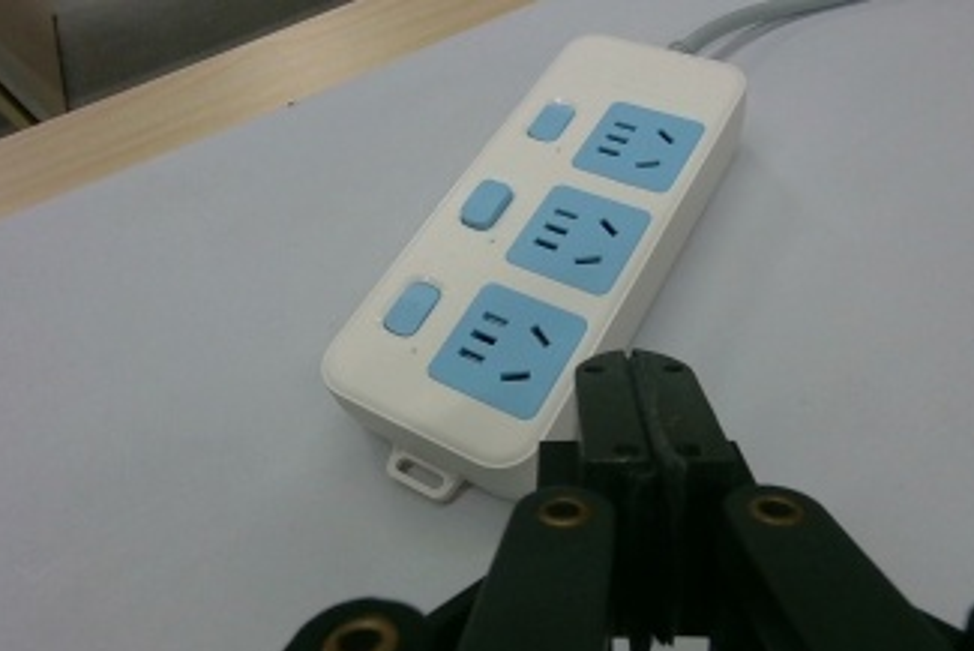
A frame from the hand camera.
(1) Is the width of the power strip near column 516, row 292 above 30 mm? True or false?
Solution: True.
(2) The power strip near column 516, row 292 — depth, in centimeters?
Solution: 18.6 cm.
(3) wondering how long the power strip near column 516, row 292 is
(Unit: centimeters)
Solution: That's around 17.4 cm.
